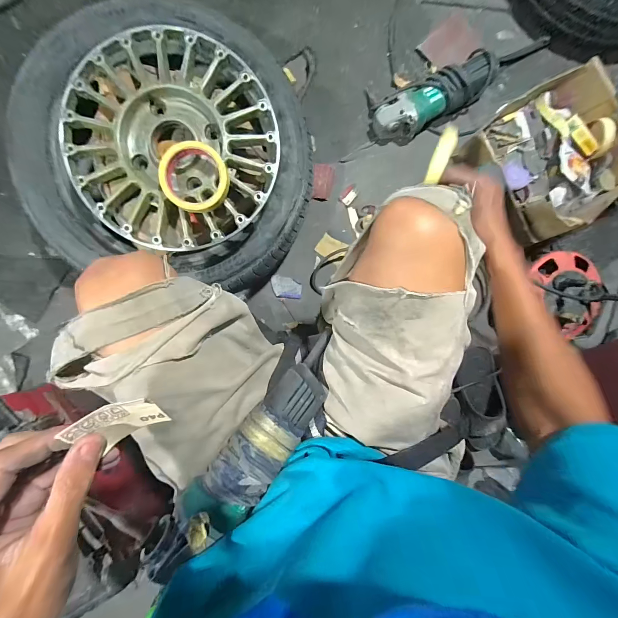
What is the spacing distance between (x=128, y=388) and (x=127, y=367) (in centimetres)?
2.5

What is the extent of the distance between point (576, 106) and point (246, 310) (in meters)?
0.867

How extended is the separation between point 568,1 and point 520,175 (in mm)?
337

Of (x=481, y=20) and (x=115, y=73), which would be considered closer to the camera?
(x=115, y=73)

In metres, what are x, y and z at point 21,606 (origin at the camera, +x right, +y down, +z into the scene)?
(-0.162, 0.167, 0.163)

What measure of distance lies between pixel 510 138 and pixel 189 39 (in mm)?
672

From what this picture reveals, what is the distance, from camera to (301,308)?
2.332 feet

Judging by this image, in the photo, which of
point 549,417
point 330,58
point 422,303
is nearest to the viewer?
point 422,303

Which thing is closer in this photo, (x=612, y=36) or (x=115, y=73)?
(x=115, y=73)

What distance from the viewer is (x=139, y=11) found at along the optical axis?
0.483 metres

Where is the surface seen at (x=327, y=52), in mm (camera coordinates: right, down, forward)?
(41, -561, 661)

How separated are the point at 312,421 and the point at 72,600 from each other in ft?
1.837

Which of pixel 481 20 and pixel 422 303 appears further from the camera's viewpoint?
pixel 481 20

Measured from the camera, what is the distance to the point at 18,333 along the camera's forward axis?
67.5 cm

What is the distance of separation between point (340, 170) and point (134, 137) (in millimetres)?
421

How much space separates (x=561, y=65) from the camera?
2.312 ft

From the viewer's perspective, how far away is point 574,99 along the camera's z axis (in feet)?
2.214

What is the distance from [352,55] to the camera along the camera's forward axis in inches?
26.58

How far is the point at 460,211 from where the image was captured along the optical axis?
283mm

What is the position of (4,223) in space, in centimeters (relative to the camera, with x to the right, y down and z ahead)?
(-66.4, -18.4, 64.9)

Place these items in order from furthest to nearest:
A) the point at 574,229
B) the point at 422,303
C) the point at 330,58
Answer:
the point at 330,58, the point at 574,229, the point at 422,303

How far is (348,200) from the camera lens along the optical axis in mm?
695

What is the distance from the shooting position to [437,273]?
297 millimetres
